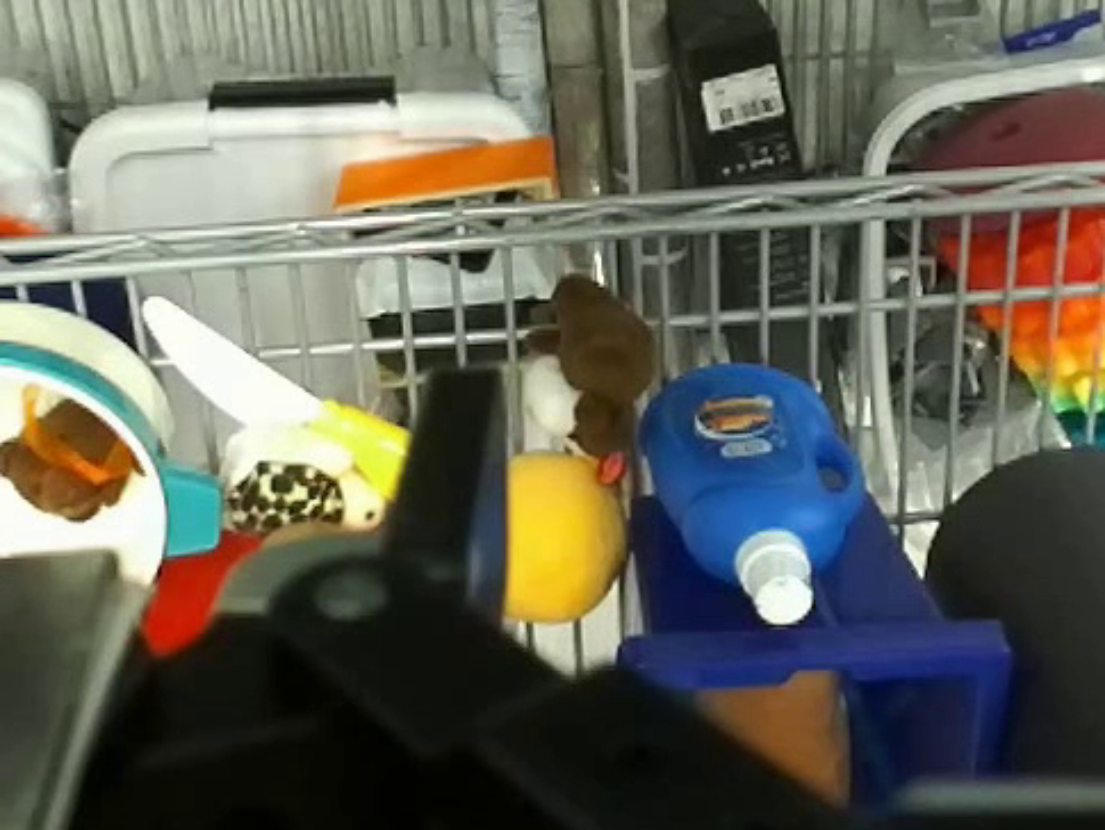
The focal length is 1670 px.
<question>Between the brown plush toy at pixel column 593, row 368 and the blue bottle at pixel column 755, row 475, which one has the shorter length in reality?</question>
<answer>The brown plush toy.</answer>
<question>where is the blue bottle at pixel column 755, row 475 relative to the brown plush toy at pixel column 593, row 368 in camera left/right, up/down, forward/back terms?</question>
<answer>59 millimeters right, 36 millimeters down and 25 millimeters back.</answer>
